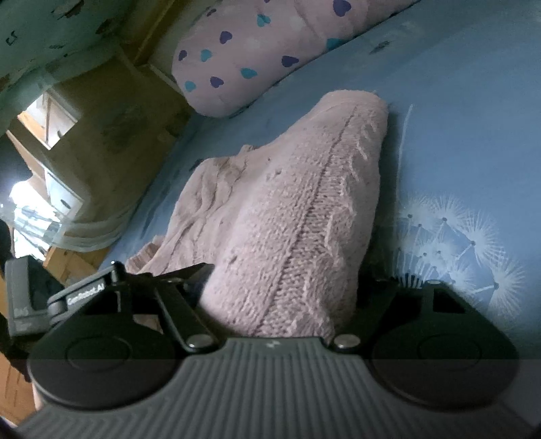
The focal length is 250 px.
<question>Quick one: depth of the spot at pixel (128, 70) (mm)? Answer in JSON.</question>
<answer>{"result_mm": 1097}</answer>
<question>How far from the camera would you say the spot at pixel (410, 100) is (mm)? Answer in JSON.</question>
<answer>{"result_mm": 191}</answer>
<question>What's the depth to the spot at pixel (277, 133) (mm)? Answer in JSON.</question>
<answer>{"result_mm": 393}</answer>
